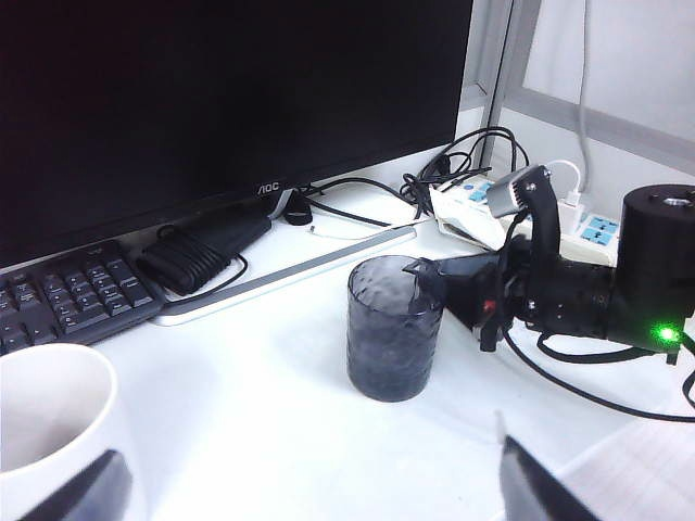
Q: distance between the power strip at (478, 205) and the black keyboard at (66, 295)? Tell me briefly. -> 21.0 inches or so.
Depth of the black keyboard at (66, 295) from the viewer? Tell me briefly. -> 17.9 inches or so.
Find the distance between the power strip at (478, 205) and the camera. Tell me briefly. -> The camera is 28.6 inches from the power strip at (478, 205).
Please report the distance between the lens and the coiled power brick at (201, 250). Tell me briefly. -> About 20.6 inches from the camera.
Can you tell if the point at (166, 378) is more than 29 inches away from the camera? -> No
